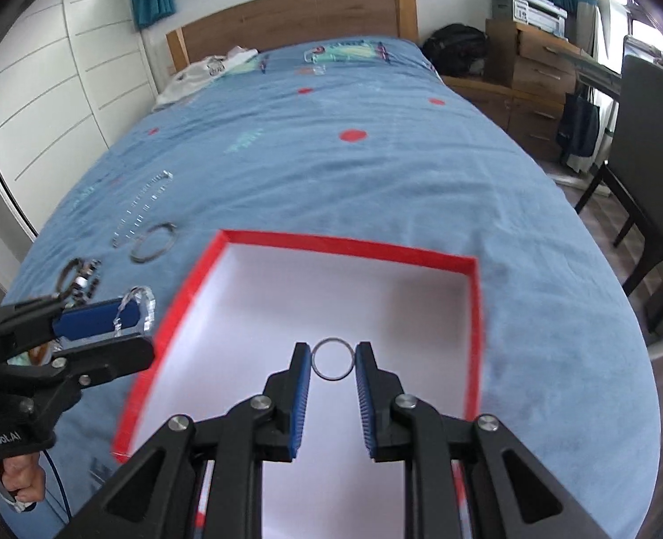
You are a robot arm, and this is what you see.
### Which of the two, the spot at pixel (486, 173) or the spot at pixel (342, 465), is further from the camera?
the spot at pixel (486, 173)

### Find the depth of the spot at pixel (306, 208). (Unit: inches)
11.2 inches

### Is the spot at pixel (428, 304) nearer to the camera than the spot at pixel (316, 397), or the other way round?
the spot at pixel (316, 397)

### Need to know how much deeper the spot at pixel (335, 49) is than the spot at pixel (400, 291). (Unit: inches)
29.4 inches

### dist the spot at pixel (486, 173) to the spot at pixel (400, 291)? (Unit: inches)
8.6 inches

